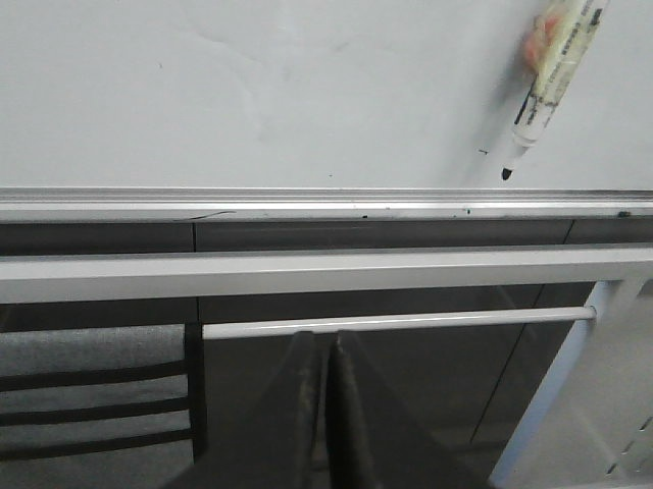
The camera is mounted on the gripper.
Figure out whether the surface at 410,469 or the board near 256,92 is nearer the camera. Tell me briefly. The surface at 410,469, by the look of it.
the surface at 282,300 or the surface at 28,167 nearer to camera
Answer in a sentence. That would be the surface at 28,167.
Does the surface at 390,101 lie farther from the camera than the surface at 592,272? No
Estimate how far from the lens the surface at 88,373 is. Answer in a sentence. I'd say 32.0cm.
